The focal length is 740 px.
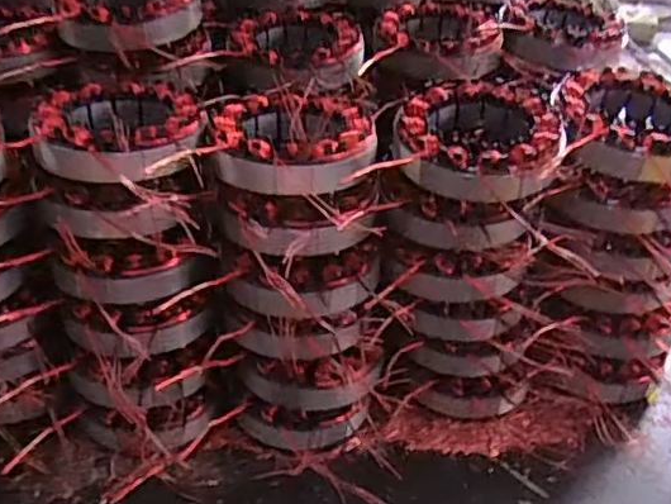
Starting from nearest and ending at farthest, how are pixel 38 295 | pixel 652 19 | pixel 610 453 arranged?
pixel 38 295, pixel 610 453, pixel 652 19

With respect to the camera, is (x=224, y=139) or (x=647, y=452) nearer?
(x=224, y=139)

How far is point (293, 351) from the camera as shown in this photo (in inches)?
15.82

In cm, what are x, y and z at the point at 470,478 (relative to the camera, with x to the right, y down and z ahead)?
(7.9, 13.2, 43.2)

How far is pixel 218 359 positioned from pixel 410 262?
11.9cm

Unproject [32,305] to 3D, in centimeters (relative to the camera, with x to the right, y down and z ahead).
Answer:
(-16.4, 2.9, 39.7)

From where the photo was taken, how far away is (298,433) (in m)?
0.416

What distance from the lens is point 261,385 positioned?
0.416m

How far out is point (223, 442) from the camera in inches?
17.39

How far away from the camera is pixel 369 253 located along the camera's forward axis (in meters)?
0.396

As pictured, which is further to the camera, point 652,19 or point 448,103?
point 652,19

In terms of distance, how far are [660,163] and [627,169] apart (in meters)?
0.016

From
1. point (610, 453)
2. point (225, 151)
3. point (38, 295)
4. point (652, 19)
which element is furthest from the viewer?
point (652, 19)

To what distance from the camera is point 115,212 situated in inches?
14.31

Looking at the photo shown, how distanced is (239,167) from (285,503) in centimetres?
18.8

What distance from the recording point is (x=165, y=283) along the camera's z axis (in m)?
0.391

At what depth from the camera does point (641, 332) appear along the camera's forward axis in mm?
450

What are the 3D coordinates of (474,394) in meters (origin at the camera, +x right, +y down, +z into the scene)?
(0.085, 0.088, 0.455)

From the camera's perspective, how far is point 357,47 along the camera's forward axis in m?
0.475

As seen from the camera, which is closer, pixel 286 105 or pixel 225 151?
pixel 225 151

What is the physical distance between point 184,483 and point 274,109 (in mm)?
215

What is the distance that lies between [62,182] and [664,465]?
379 millimetres

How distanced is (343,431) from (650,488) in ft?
0.597
